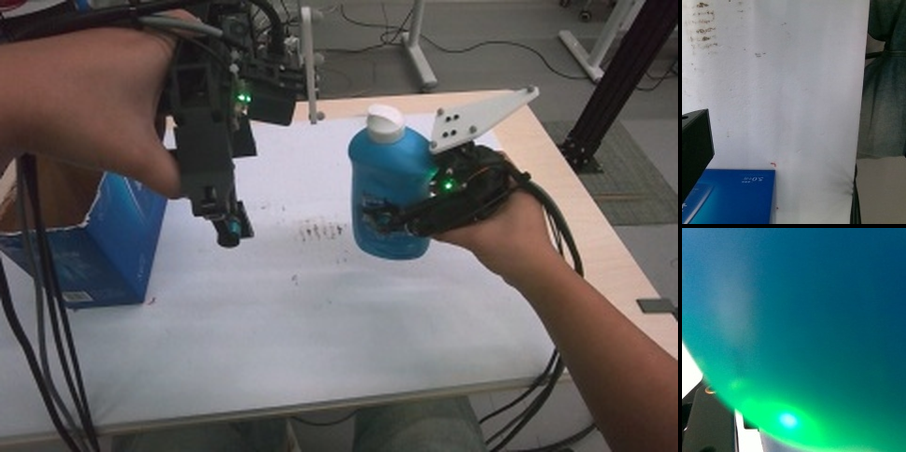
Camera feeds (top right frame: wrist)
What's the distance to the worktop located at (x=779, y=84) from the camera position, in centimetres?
32.1
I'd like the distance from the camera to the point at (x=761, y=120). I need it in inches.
13.3
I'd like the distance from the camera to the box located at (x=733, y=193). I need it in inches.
11.9
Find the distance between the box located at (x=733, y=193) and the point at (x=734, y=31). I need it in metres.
0.242
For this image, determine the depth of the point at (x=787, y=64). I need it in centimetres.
31.3
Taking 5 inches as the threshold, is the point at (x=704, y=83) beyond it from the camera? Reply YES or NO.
YES
